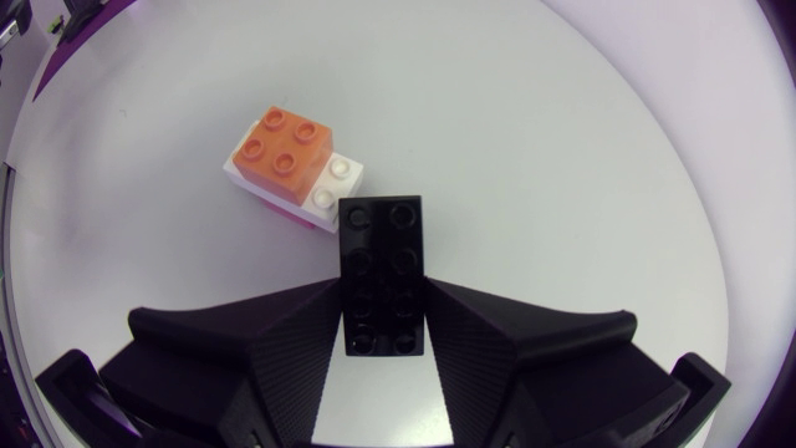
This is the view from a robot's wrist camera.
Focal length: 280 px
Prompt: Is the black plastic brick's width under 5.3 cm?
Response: Yes

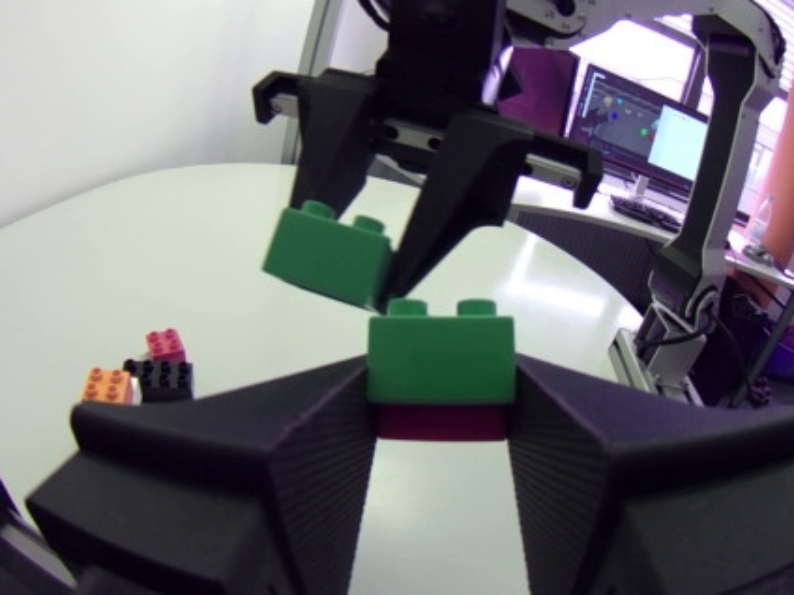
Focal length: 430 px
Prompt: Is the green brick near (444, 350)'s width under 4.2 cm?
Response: Yes

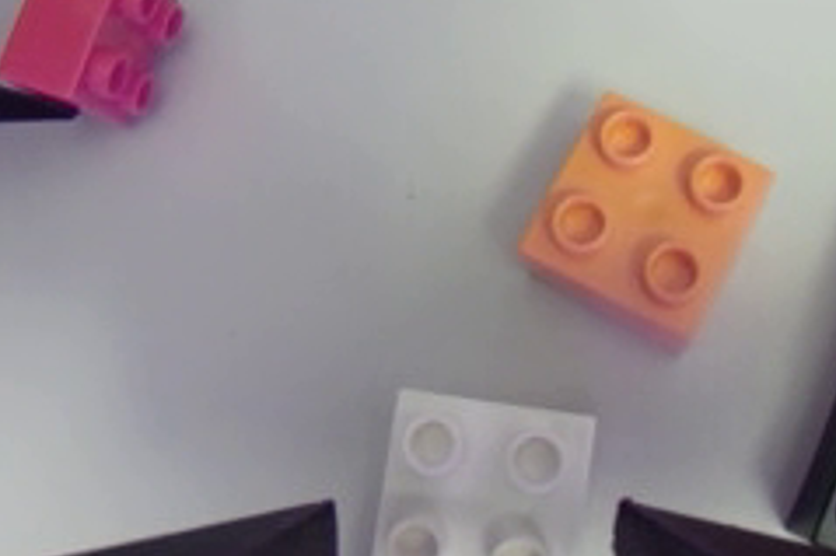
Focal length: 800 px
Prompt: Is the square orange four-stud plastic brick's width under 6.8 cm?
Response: Yes

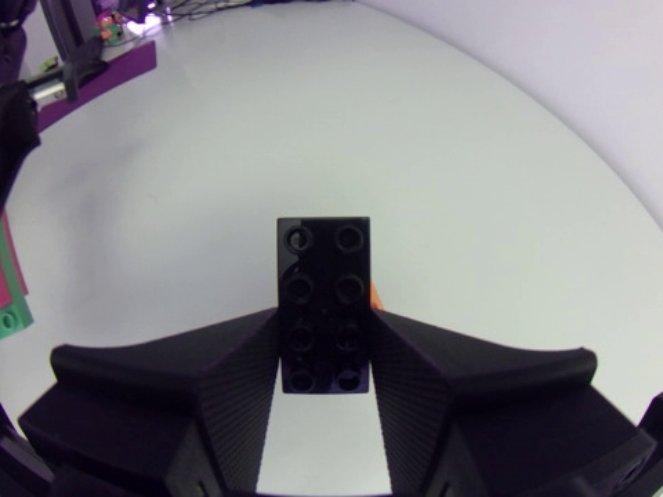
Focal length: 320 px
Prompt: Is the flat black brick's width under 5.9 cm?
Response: Yes

